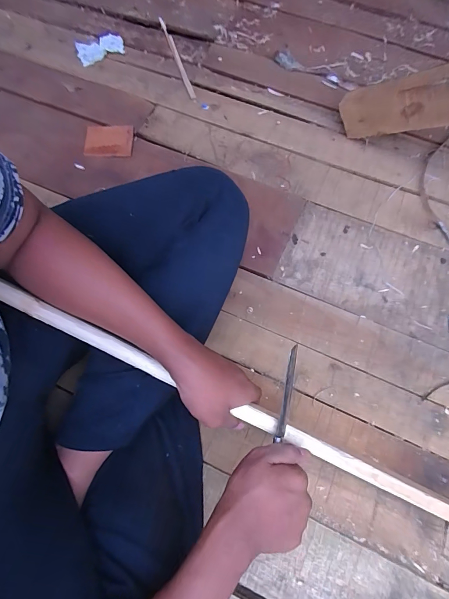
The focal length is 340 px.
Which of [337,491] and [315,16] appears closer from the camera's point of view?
[337,491]

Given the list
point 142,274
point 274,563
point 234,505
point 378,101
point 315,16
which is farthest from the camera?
point 315,16

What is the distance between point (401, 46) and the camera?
881 mm

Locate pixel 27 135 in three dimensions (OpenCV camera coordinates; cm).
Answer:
(-44.8, -37.2, 77.3)

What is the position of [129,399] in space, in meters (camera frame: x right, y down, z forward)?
(-0.126, 0.132, 0.452)

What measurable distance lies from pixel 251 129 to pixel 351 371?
1.849 feet

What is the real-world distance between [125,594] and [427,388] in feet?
1.659

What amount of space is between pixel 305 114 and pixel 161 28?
464 millimetres

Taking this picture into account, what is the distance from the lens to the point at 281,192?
2.354 feet

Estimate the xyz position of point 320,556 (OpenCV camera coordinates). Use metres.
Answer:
(0.132, 0.355, 0.471)

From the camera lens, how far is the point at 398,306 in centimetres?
61.7

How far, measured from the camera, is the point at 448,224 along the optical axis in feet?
2.201

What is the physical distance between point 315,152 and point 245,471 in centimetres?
66.1

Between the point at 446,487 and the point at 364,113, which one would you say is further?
the point at 364,113

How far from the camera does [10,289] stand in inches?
15.54

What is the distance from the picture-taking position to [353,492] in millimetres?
505

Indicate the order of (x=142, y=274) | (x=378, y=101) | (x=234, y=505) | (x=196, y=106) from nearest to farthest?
(x=234, y=505)
(x=142, y=274)
(x=378, y=101)
(x=196, y=106)

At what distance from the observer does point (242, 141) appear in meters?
0.763

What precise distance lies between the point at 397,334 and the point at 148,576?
0.507 metres

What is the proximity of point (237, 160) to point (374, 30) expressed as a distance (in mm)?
563

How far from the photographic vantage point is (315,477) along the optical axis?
50.8 centimetres

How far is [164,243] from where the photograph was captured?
42.7 cm

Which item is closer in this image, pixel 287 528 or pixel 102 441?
pixel 287 528
